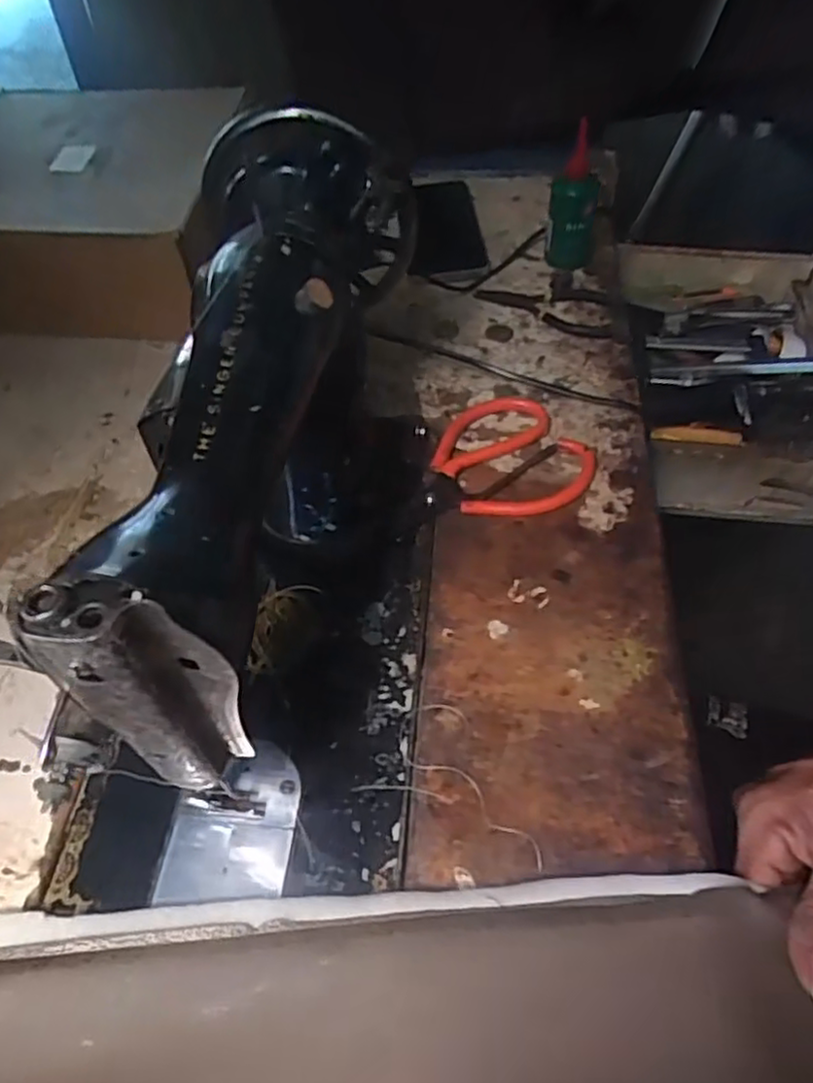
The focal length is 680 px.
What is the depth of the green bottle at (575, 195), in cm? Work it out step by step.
Endpoints: (584, 118), (564, 271)
True size: about 13.8 cm
Size in pixels = sqrt((584 - 564)^2 + (271 - 118)^2) = 154 px
Depth = focal length * true size / size in pixels = 680 * 13.8 / 154 = 60.9 cm
